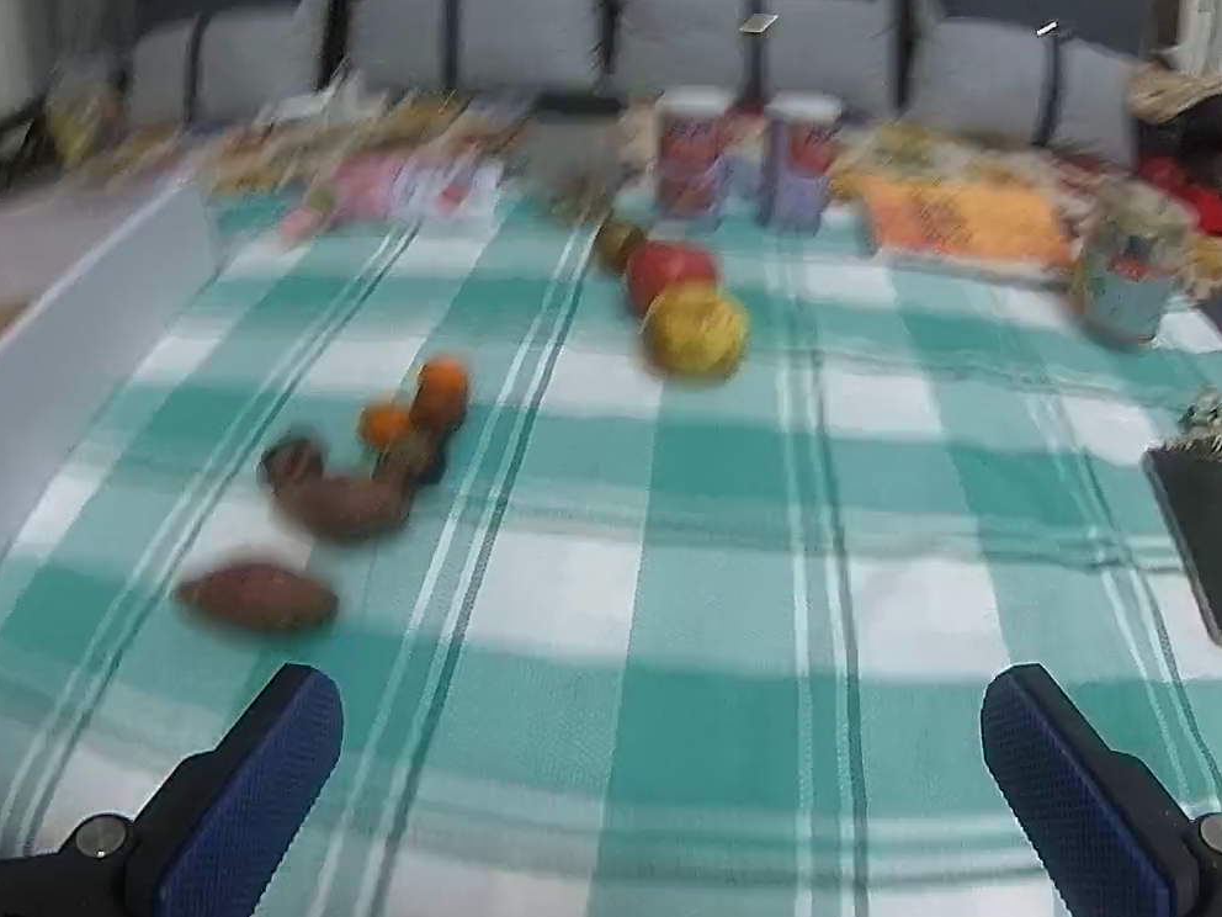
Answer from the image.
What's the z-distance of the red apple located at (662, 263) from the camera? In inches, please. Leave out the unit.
20.0
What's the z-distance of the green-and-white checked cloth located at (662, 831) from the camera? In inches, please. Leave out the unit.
10.2
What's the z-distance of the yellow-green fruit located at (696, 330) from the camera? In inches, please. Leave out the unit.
17.9
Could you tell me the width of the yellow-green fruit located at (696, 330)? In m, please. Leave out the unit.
0.063
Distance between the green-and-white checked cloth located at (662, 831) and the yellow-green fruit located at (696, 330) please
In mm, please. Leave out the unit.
292
